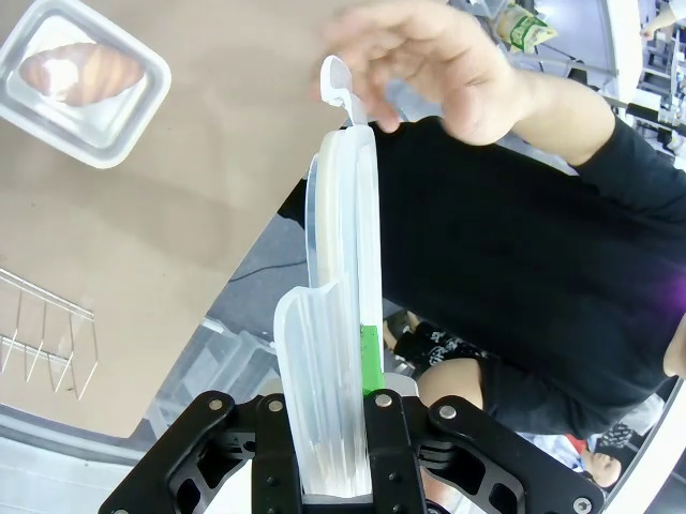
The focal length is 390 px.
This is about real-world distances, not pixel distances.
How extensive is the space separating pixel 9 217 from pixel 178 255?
0.241 m

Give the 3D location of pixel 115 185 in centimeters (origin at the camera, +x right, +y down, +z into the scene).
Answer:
(-27.5, -9.5, 41.0)

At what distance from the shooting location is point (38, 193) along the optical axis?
0.348 metres

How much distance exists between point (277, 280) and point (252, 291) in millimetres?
136

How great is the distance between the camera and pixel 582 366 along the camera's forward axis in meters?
0.418

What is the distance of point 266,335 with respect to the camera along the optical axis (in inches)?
76.13

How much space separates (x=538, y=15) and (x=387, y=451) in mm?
2600

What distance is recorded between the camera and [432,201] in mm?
572

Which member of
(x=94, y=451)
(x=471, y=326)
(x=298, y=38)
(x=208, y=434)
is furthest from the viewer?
(x=94, y=451)

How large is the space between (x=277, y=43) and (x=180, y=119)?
0.539ft

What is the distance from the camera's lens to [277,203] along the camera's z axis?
0.570 metres

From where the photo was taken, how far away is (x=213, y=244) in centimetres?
53.2

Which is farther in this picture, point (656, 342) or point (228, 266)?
point (228, 266)

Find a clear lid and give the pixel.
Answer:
(341,300)

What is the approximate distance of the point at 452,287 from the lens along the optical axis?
0.549 metres

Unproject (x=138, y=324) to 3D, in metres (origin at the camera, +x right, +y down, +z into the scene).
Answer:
(-0.291, 0.086, 0.502)

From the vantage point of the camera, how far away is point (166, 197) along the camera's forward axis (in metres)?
0.461

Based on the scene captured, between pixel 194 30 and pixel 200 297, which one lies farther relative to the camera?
pixel 200 297
